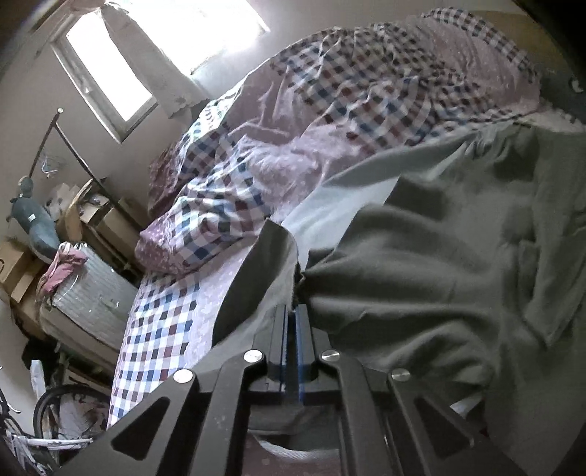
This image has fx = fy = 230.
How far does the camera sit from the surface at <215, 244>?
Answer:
45.4 centimeters
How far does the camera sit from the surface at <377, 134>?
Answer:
41.3 centimeters
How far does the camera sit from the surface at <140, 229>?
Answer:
102.9 centimeters
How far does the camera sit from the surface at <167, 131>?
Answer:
88.7 centimeters
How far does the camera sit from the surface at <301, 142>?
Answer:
47.0 centimeters
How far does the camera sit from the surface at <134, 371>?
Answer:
35.5 centimeters
